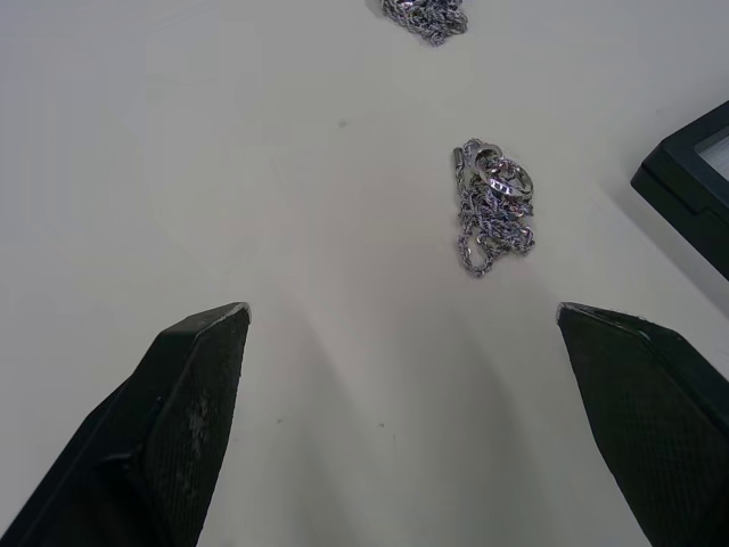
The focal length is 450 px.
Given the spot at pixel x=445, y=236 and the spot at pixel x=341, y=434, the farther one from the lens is the spot at pixel x=445, y=236.
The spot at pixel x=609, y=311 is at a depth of 9 cm.
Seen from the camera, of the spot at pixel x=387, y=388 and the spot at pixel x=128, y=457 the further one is the spot at pixel x=387, y=388.
